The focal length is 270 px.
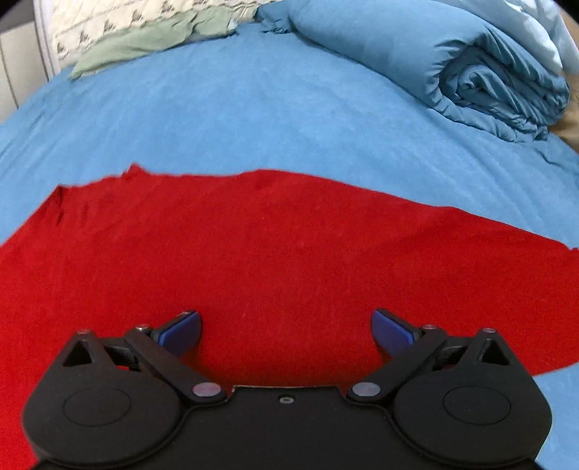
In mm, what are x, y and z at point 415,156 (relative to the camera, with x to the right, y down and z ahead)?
(132, -96, 242)

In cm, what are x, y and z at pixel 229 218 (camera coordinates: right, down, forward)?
(-3.8, -2.1, 17.9)

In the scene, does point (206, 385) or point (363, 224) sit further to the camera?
point (363, 224)

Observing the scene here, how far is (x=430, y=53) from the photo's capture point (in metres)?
0.243

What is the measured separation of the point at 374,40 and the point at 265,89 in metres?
0.211

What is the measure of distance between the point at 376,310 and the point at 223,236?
0.103 metres

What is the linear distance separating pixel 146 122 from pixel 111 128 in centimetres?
6.1

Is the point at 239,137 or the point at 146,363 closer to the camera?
the point at 146,363

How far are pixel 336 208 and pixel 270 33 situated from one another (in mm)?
919

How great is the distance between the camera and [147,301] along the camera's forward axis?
14.1 cm

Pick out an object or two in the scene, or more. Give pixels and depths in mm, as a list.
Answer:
- green pillow (151,43): 647 mm
- blue bed sheet (253,120): 279 mm
- red garment (270,253): 162 mm

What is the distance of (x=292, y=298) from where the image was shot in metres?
0.145

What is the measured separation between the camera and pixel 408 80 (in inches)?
11.73

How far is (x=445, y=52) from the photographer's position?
0.233 meters

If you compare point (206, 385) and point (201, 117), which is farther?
point (201, 117)

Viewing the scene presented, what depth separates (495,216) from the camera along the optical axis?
0.652 ft

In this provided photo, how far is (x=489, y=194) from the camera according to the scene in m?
0.216

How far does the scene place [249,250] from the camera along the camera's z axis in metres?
0.163
